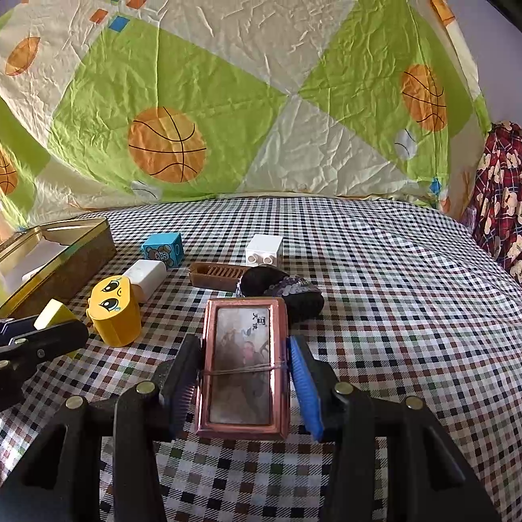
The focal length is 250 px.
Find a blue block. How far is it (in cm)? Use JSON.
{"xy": [160, 247], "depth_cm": 26.2}
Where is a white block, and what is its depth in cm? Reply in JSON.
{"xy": [147, 274], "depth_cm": 22.6}
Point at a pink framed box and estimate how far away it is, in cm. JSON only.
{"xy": [243, 390], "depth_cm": 10.2}
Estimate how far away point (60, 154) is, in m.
0.40
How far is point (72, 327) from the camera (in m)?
0.12
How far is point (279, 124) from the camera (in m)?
0.38
